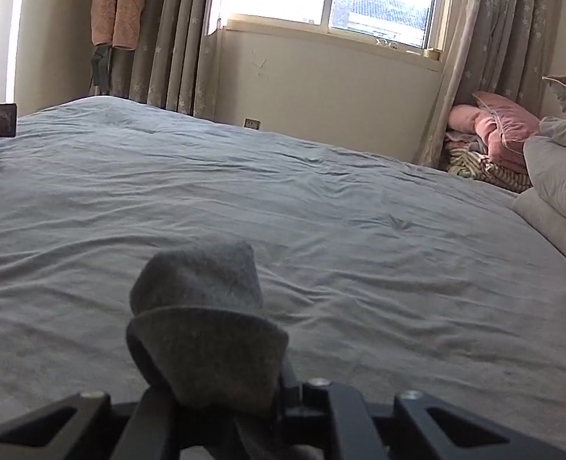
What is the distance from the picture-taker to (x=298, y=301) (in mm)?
445

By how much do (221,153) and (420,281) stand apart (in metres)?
0.625

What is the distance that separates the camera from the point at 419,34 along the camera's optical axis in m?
2.338

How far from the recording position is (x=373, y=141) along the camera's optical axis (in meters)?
2.412

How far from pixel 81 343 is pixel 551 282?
740 mm

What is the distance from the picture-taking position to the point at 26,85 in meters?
1.812

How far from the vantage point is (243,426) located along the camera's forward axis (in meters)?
0.095

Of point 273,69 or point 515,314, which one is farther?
point 273,69

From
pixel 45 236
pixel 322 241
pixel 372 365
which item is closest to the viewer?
pixel 372 365

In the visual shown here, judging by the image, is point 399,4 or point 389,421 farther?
point 399,4

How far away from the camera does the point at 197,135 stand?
3.958ft

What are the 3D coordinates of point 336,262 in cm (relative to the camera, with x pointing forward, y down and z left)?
(55.6, 4.2, -7.0)

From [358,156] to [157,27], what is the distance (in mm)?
1556

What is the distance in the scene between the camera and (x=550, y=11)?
1.949m

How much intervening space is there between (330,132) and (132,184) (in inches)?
73.87

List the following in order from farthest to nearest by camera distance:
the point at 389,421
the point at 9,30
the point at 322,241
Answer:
the point at 9,30
the point at 322,241
the point at 389,421

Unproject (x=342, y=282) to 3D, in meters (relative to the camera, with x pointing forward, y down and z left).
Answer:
(0.510, 0.062, -0.072)

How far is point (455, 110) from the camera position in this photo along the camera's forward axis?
208.1 cm

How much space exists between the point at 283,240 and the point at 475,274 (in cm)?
30.3

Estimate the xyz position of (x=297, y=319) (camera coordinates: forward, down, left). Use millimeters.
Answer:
(413, 87, -15)

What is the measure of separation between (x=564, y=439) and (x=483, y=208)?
844 mm

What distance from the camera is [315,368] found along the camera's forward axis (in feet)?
1.140

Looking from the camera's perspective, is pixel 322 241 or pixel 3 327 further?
pixel 322 241
